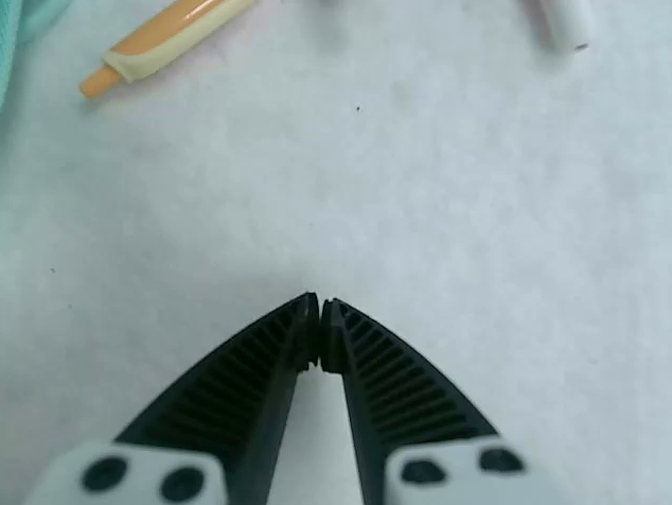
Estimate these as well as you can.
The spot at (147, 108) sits 15 centimetres from the camera.
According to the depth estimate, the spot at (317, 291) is 14 centimetres from the camera.
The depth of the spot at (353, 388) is 10 centimetres.
